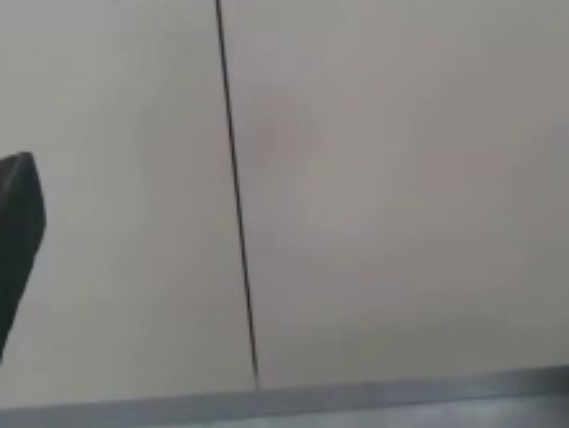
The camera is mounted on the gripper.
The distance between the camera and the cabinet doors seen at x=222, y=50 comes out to fifty-five centimetres.
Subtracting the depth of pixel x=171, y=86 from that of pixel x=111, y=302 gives twelve centimetres.
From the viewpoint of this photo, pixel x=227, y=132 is fifty-nine centimetres away.
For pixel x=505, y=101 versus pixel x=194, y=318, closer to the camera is pixel x=505, y=101.
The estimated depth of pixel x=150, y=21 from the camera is fifty-three centimetres.
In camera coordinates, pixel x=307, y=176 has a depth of sixty-two centimetres.
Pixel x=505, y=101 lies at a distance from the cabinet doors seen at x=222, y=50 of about twenty centimetres.
